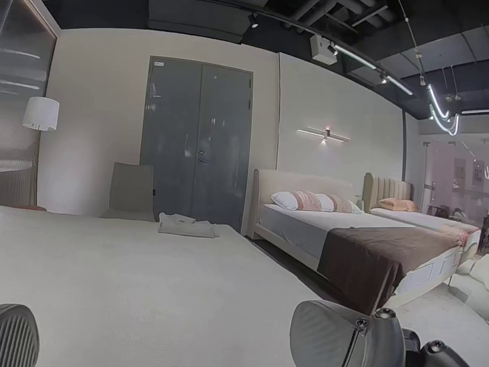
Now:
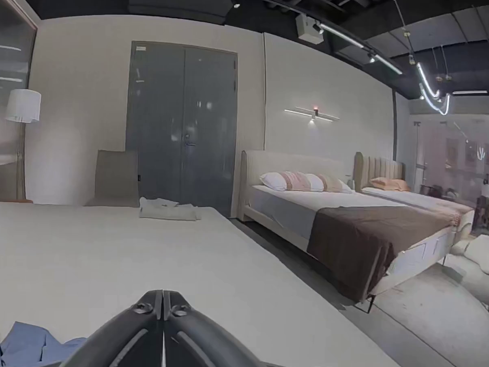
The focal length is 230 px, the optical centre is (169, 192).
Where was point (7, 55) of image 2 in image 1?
[27, 62]
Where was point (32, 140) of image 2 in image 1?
[47, 148]
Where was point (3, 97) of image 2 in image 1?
[21, 103]
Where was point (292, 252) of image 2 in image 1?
[301, 271]
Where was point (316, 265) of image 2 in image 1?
[326, 284]
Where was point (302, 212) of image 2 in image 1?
[314, 232]
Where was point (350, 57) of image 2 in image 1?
[363, 78]
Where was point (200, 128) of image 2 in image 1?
[214, 146]
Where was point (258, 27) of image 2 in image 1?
[273, 47]
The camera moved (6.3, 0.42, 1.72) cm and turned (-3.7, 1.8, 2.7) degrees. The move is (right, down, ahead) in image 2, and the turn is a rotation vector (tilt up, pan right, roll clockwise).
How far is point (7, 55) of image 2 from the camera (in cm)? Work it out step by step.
Match in image 1: (27, 62)
Lens distortion: too large to triangulate
Estimated depth ~ 191.0 cm
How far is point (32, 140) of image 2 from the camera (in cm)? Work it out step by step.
Match in image 1: (47, 148)
Lens distortion: too large to triangulate
Estimated depth ~ 257.8 cm
